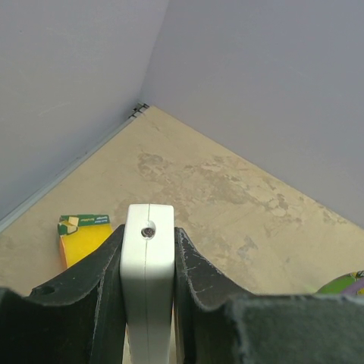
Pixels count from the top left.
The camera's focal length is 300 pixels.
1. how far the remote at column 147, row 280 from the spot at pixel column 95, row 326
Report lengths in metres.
Looks like 0.04 m.
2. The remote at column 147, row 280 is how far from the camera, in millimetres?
Roughly 104 mm from the viewpoint.
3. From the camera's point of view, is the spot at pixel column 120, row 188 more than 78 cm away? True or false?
False.
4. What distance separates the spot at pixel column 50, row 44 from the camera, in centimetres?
Somewhere near 36 cm.
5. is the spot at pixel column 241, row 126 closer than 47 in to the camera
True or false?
True.
